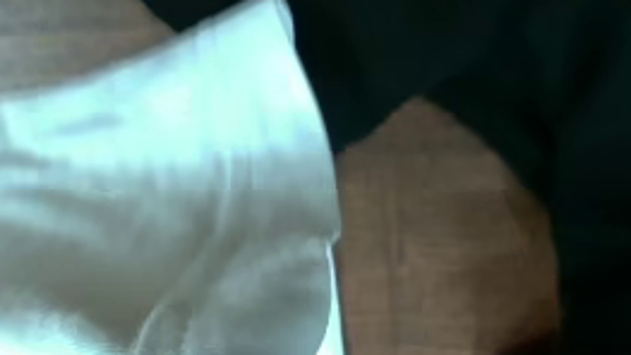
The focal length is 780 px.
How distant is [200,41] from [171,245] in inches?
2.45

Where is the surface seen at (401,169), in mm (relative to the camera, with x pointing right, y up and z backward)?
(24, 3, -232)

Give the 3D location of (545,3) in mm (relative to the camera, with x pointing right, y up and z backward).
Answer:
(58, 45, -212)

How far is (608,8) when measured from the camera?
8.29 inches

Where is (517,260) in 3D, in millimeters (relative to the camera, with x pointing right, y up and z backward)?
(56, -23, -234)

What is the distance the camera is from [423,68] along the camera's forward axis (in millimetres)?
215

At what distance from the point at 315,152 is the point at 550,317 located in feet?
0.270

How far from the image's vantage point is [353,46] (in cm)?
21.6

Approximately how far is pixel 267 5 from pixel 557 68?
0.078 m

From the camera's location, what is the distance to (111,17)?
9.08 inches

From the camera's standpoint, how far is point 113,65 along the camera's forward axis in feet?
0.767

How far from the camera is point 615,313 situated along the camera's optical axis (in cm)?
23.0

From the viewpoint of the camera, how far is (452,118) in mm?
227

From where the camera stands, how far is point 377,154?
23.2cm

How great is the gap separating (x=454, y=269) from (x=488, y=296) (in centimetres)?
1.2

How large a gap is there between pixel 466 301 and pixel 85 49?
0.451ft

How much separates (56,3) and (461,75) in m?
0.122

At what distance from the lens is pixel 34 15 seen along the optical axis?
23.3 centimetres
